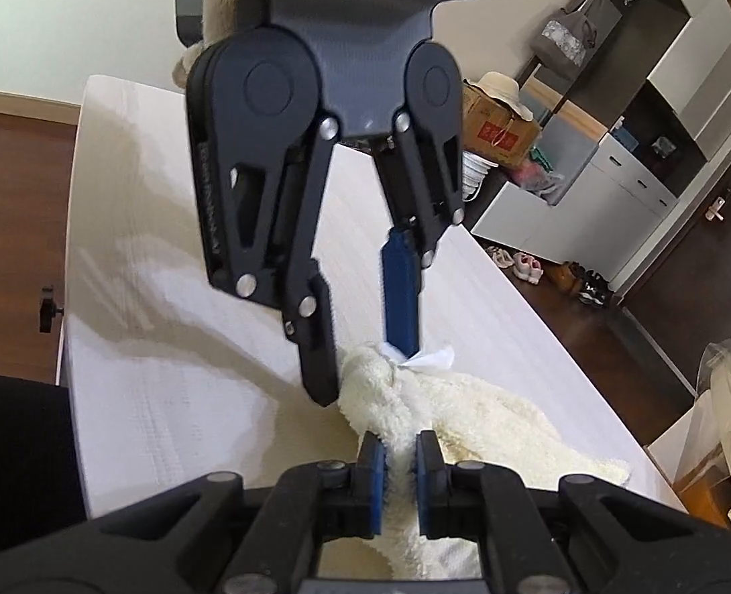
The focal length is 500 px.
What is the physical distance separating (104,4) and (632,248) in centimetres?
319.9

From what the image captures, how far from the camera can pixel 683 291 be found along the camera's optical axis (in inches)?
112.44

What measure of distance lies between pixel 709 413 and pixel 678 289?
306.6cm

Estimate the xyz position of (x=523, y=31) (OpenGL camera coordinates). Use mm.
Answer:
(697, 1231, -1972)

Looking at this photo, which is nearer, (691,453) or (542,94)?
(691,453)

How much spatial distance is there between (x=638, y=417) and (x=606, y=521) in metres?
2.36

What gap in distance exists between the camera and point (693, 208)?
9.178ft

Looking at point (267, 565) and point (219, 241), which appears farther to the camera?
point (219, 241)

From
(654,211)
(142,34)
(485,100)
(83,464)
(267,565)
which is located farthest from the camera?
(654,211)

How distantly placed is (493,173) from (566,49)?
0.71m

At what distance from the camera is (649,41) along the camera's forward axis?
1943 millimetres

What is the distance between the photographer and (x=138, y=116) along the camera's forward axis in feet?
1.12

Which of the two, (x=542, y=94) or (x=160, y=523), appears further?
(x=542, y=94)

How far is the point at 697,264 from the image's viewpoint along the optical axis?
2.80 m

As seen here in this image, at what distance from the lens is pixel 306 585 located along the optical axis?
54 millimetres

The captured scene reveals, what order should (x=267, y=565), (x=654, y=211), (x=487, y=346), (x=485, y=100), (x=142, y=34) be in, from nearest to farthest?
(x=267, y=565), (x=487, y=346), (x=142, y=34), (x=485, y=100), (x=654, y=211)

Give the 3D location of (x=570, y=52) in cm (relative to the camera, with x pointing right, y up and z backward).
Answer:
(93.2, 116.3, -199.4)

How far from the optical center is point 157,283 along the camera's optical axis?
220 mm

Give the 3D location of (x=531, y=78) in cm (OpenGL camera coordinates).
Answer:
(80.1, 109.5, -221.0)

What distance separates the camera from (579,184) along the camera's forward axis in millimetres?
2319

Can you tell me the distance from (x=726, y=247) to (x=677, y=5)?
166.5 centimetres

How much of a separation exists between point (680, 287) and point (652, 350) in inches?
19.87

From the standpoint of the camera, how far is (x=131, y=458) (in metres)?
0.15
